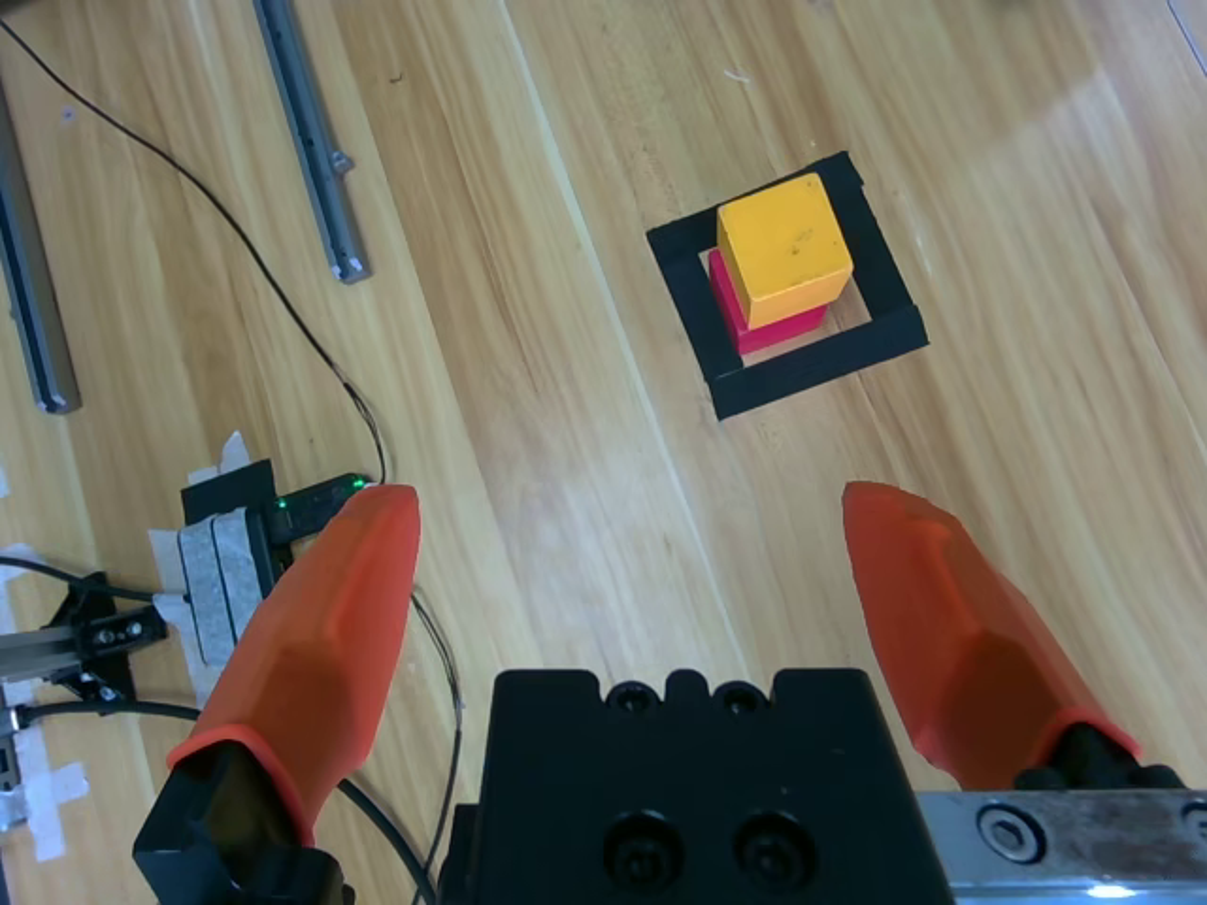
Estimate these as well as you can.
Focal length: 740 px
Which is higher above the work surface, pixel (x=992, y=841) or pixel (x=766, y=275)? pixel (x=992, y=841)
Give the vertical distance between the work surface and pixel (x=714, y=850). 28.6 centimeters
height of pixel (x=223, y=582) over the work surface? 2.0 centimeters
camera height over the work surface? 35.2 centimeters
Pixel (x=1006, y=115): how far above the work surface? 0.0 centimeters
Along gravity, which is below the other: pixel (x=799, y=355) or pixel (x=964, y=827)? pixel (x=799, y=355)
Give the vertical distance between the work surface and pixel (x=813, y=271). 7.9 centimeters
